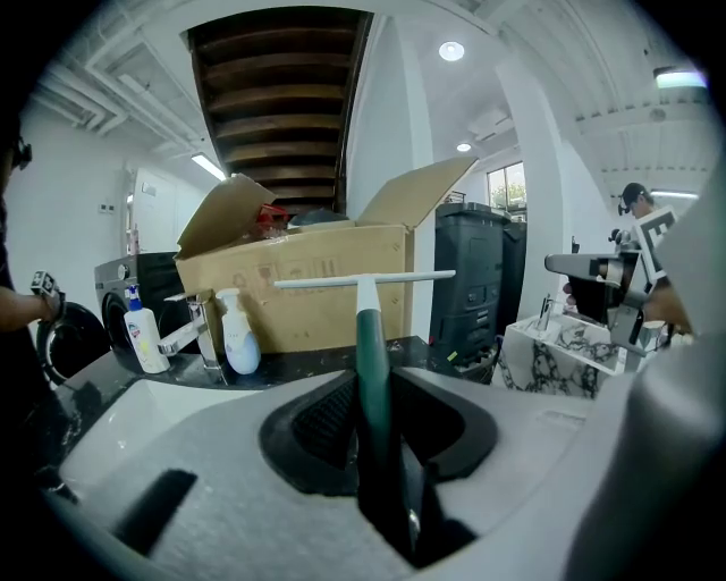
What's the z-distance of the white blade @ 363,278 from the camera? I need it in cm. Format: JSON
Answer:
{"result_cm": 17.6}
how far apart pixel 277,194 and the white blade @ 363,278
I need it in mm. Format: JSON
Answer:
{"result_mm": 2172}
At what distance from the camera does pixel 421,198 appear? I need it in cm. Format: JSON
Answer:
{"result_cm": 38.5}
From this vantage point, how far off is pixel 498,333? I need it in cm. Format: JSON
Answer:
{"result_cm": 111.8}
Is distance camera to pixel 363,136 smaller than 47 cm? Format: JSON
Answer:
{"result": false}
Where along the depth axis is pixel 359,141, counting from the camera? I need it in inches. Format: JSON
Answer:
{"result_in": 49.9}
